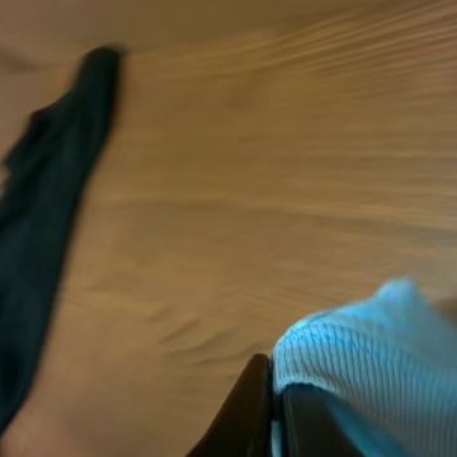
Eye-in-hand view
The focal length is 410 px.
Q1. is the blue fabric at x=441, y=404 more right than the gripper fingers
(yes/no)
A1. Yes

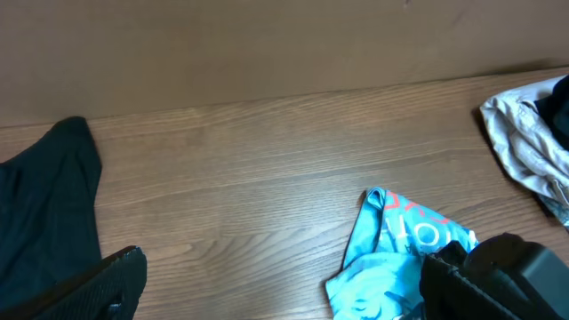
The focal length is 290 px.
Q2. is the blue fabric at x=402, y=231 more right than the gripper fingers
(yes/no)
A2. Yes

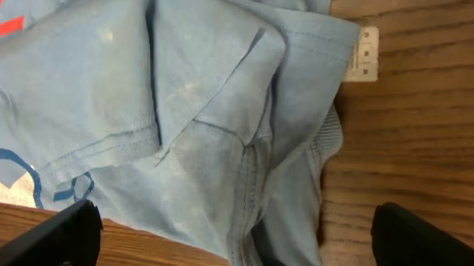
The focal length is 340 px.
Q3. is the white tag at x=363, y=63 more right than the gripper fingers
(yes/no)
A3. Yes

